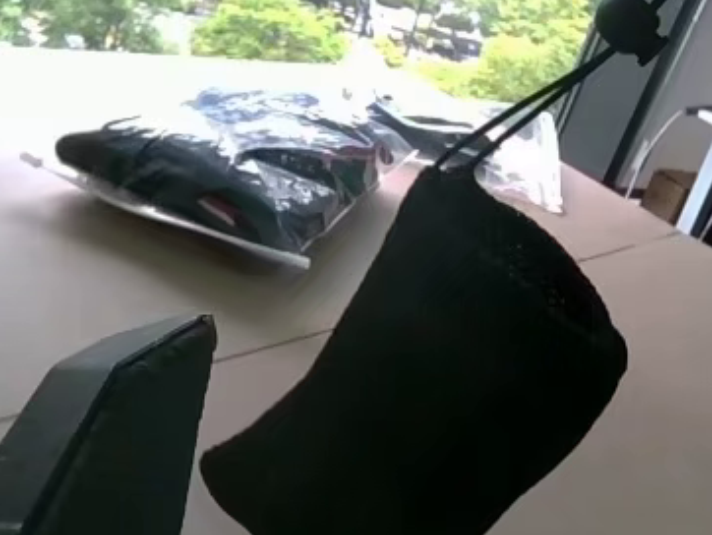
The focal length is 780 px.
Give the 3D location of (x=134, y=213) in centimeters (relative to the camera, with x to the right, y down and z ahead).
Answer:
(-11.7, -2.9, 42.4)

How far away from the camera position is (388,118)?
657 millimetres

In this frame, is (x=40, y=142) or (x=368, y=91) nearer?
(x=40, y=142)

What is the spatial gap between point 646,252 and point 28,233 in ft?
1.501

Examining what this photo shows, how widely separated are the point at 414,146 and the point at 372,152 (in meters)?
0.132

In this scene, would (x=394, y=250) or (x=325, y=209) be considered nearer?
(x=394, y=250)

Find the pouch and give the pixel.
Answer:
(435, 396)

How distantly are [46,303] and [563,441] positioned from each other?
0.228m

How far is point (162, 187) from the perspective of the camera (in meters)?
0.408

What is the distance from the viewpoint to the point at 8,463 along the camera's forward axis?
0.215ft

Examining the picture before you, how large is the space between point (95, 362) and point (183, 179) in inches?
13.26

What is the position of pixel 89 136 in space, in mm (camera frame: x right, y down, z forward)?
(-139, -69, 419)

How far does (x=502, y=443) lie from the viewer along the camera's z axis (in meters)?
0.197

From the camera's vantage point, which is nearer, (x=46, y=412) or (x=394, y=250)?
(x=46, y=412)

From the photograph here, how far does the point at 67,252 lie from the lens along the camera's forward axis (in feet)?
1.214

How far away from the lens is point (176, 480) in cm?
8.9

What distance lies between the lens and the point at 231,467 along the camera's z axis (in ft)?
0.801

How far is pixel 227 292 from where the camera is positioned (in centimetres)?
37.9

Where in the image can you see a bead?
(632, 22)
